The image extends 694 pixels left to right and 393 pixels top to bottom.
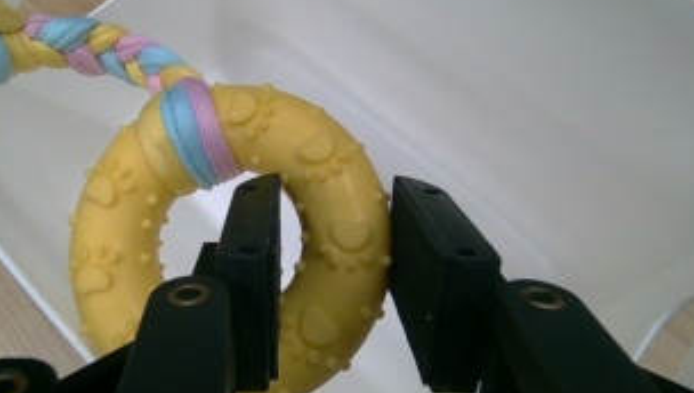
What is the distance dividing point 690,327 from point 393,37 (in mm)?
208

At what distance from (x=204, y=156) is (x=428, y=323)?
2.09 inches

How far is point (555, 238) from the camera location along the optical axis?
0.25 m

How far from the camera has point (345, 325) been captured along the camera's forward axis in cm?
9.4

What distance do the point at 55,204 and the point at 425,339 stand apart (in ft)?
0.72

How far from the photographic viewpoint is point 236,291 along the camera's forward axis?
73 mm

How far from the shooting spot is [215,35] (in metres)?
0.28

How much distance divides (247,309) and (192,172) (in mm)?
37

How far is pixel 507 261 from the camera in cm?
26.4

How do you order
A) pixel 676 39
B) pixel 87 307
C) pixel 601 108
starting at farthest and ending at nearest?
1. pixel 601 108
2. pixel 676 39
3. pixel 87 307

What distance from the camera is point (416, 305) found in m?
0.09

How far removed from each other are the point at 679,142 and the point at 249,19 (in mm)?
209

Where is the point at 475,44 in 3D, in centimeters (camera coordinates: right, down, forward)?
(5.3, -6.3, 21.3)

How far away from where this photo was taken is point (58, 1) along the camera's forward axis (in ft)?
1.05

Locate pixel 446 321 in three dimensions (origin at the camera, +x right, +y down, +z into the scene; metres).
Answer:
(0.015, 0.019, 0.078)

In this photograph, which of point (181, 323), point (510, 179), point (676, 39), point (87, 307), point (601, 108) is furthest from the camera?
point (510, 179)

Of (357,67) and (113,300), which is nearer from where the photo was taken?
(113,300)

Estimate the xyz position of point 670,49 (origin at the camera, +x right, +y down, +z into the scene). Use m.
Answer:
(0.100, -0.046, 0.165)

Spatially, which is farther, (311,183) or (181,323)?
(311,183)

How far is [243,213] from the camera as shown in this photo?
0.280ft

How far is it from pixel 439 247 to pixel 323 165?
3.1 cm

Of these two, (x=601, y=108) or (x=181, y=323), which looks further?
(x=601, y=108)

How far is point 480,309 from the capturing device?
3.04 inches
